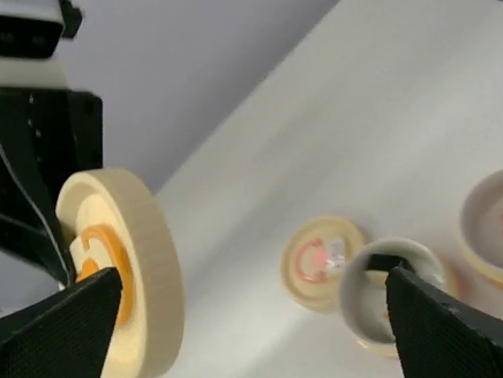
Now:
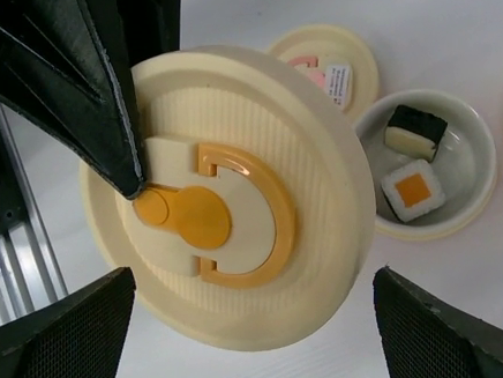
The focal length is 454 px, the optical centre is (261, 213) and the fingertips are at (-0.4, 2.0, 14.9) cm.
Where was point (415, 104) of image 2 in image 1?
[383, 251]
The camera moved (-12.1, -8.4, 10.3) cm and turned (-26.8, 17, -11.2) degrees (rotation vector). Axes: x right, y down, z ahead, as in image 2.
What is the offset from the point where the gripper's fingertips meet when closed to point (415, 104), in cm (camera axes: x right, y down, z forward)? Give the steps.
In image 1: (383, 251)
Lens distortion: small
Corrected for the turn = (383, 251) rotated by (26.8, -17, 11.2) degrees = (259, 43)
Disparity in x = 259 − 415 = -156 px
Pixels from centre = 259 − 261 = -2 px
Depth = (focal length × move right − pixels from centre × move ahead) ÷ disparity = (454 × (-12.1) − (-2) × 10.3) ÷ (-156) = (-5493.4 − (-20.6)) ÷ (-156) = -5472.8 ÷ (-156) = 35.1 cm
Right of the camera = (x − centre x) × depth ÷ focal length = (415 − 261) × 35.1 ÷ 454 = 11.9 cm
Down from the camera = (y − centre y) × depth ÷ focal length = (104 − 213) × 35.1 ÷ 454 = -8.4 cm
From the fingertips = (right, down, depth) − fingertips = (11.9, -8.4, 35.1) − (-0.4, 2.0, 14.9) = (12.3, -10.4, 20.2) cm
Between the fingers? no
